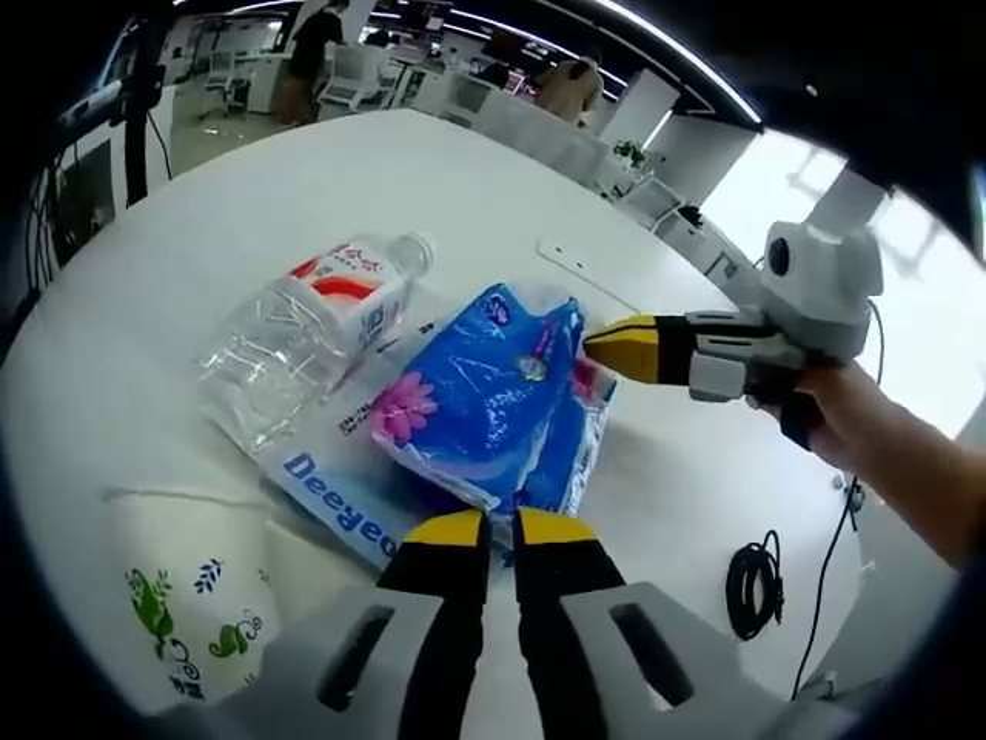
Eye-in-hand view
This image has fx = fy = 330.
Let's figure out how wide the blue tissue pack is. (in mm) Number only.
107
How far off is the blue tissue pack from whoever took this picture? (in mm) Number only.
141
